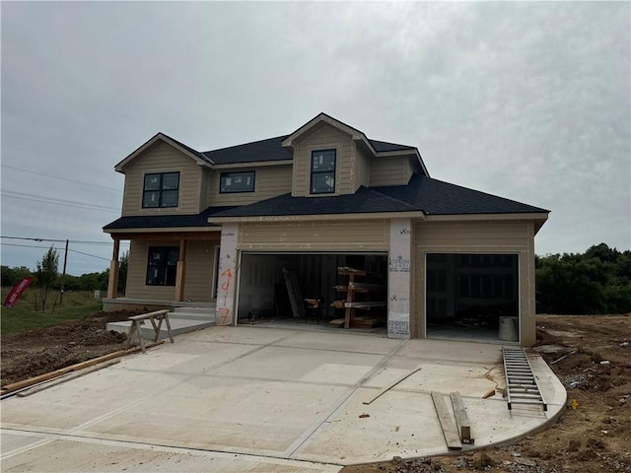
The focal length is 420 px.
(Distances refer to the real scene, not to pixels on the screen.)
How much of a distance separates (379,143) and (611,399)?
1210 cm

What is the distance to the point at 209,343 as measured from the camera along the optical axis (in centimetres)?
1088

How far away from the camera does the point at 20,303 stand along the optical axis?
22.6 m

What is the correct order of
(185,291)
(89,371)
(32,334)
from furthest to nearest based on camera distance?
1. (185,291)
2. (32,334)
3. (89,371)

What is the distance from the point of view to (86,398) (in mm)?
6977

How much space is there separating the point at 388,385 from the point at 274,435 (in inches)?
98.3

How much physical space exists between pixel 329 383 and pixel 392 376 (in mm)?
1202

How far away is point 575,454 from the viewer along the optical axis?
14.1ft

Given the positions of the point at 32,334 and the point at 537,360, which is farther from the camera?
the point at 32,334

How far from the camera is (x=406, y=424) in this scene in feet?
17.6

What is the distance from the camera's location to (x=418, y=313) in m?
12.0

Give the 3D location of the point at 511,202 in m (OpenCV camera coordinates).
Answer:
(5.49, -0.95, 11.90)

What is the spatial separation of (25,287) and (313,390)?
1639 cm

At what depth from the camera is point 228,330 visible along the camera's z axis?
500 inches

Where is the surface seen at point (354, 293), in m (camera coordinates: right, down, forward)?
(1.35, 1.96, 14.66)

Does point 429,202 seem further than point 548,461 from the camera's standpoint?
Yes

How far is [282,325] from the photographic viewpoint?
13.8 meters

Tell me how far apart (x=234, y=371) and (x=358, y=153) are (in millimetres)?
8890

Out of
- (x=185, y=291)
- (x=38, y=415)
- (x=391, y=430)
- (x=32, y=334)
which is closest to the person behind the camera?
(x=391, y=430)

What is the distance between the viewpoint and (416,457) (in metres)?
4.41

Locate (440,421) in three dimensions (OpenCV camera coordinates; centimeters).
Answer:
(158, 234, 536)

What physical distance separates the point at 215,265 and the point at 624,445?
1397 centimetres

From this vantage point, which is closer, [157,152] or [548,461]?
[548,461]
